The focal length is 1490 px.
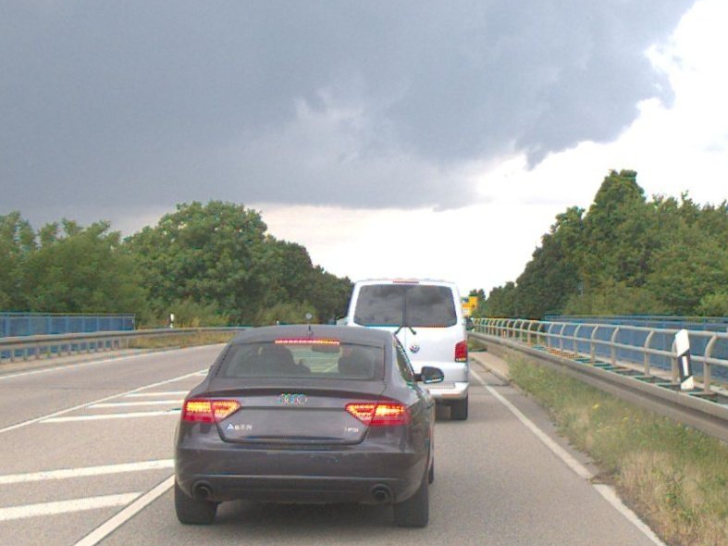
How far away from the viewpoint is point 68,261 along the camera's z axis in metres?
58.0

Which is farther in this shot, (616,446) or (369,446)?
(616,446)

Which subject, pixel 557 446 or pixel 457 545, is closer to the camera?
pixel 457 545

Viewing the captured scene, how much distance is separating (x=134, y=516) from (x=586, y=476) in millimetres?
4860

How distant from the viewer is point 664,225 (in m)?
63.7

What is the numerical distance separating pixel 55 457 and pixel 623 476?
5938 millimetres

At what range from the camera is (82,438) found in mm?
17996

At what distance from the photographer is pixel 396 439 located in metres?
9.92

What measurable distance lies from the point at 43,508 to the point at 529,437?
8436mm

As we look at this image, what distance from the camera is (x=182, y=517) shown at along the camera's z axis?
35.6ft

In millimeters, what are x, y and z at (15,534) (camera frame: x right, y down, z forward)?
(-2398, 1716, 10368)

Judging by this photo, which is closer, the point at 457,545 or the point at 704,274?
the point at 457,545

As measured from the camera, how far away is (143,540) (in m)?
10.1

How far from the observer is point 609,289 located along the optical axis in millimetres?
62275

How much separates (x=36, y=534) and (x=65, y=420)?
1034 centimetres

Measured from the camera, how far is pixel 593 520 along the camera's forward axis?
11173 millimetres

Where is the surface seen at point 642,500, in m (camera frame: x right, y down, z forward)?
(2.27, 1.76, 12.03)

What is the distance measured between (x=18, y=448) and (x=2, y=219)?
44234 millimetres

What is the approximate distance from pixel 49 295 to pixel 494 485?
149ft

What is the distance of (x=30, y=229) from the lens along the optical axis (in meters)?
58.8

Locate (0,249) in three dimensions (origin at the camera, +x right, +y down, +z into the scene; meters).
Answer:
(-13.84, -0.85, 57.59)

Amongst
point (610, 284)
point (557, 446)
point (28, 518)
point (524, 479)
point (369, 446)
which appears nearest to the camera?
point (369, 446)

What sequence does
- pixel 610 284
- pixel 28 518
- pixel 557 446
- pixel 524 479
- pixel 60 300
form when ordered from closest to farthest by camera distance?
pixel 28 518 → pixel 524 479 → pixel 557 446 → pixel 60 300 → pixel 610 284
